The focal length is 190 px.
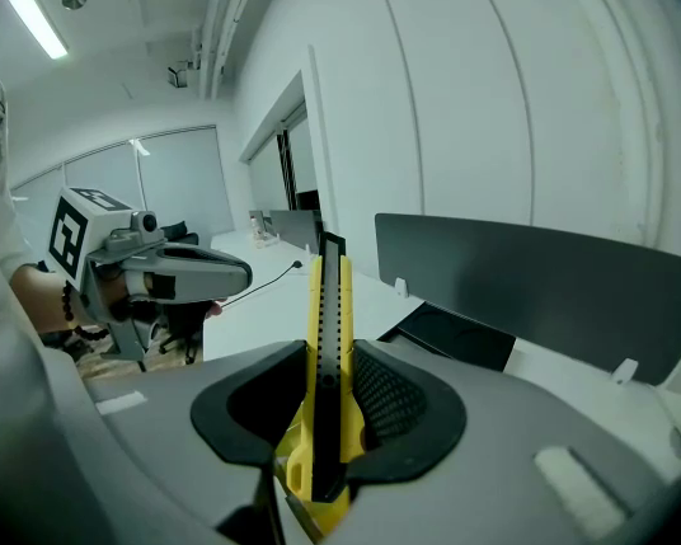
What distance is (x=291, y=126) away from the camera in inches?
50.10

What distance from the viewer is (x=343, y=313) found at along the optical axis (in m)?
0.126

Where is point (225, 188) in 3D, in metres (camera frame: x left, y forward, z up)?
(1.683, 2.358, 1.198)

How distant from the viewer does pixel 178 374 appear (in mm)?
55

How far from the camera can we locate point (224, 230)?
253.5cm

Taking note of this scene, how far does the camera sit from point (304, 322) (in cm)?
53.7

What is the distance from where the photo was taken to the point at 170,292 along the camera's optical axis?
0.386 feet

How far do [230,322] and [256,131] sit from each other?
1765mm

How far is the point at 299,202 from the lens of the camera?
5.242 feet

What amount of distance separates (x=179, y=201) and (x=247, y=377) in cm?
312.3

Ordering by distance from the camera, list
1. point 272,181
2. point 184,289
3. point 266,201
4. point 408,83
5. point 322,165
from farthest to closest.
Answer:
point 266,201 → point 272,181 → point 322,165 → point 408,83 → point 184,289

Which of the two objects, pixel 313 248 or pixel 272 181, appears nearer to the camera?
pixel 313 248

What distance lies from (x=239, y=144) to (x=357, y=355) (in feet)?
10.608

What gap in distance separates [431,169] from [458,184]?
0.093 meters

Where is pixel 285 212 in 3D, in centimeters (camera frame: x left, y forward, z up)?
(37.1, 121.1, 39.8)

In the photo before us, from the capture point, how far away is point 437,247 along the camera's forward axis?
0.433 m

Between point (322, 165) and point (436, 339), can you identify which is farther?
point (322, 165)

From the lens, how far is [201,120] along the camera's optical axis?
71.77 inches

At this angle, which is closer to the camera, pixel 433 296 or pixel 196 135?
pixel 433 296

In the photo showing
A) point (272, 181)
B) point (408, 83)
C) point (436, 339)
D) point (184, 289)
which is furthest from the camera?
point (272, 181)

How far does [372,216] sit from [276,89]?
1.210 metres

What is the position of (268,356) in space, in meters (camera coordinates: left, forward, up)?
(0.034, 0.087, -0.041)

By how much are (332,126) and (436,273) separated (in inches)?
29.65
